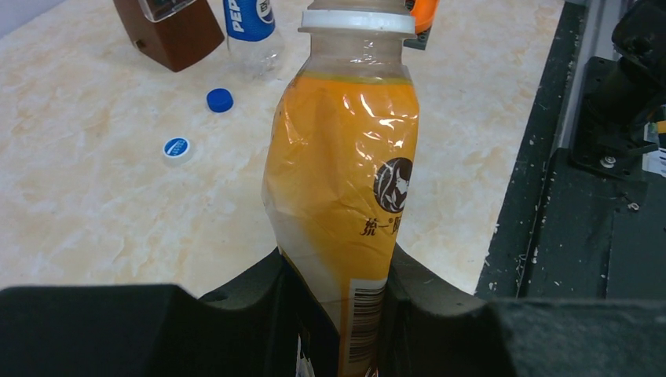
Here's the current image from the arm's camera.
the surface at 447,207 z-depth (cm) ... 34.5
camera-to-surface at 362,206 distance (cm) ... 7.9
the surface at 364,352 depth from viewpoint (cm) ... 9.7
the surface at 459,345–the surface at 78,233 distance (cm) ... 38.9
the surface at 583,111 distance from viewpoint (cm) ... 39.7
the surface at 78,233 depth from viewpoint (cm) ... 32.5
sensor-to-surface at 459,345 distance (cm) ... 4.6
